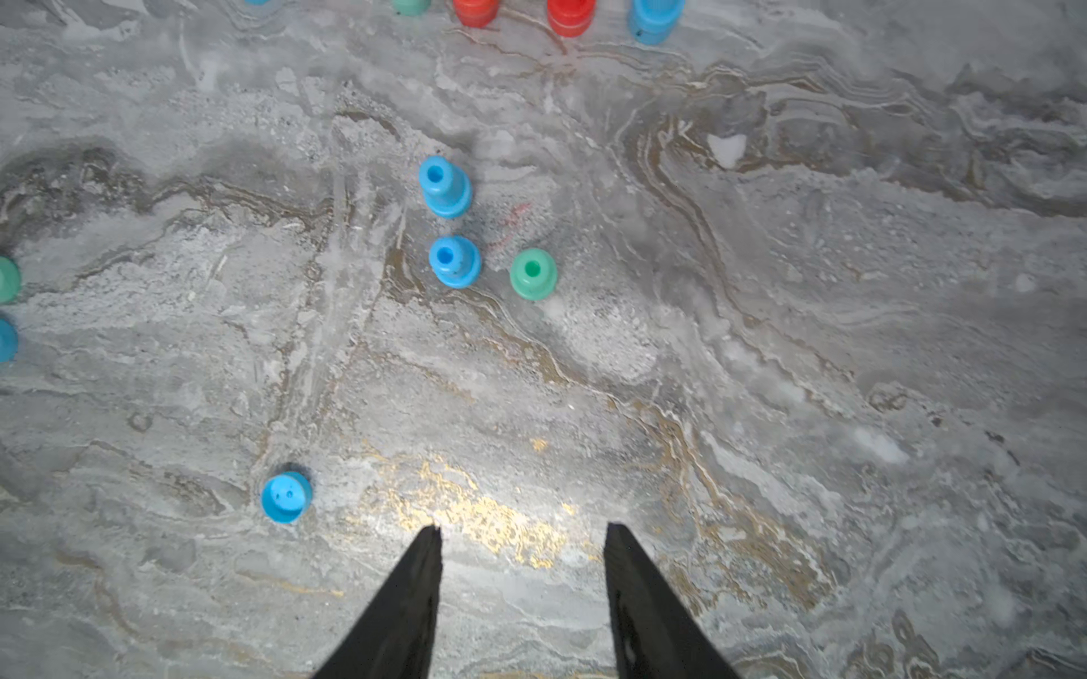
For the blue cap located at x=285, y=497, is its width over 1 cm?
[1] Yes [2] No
[1] Yes
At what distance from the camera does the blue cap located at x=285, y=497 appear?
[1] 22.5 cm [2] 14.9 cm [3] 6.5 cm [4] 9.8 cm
[1] 22.5 cm
